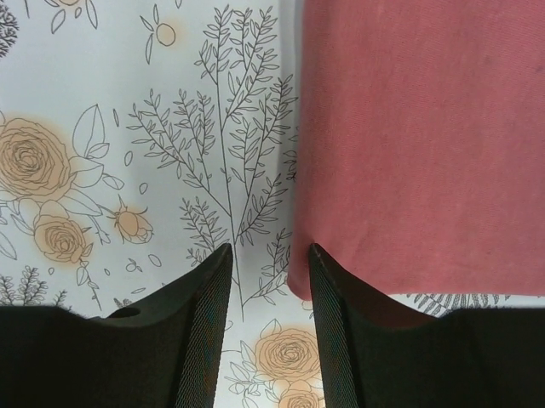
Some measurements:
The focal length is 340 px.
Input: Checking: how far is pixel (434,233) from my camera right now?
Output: ~5.9 inches
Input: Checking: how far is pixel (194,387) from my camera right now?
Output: ~3.1 inches
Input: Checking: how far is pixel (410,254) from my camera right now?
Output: ~6.1 inches
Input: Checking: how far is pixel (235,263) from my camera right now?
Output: ~6.9 inches
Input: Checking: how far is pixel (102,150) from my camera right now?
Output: ~6.1 inches
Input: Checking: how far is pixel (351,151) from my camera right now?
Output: ~5.4 inches
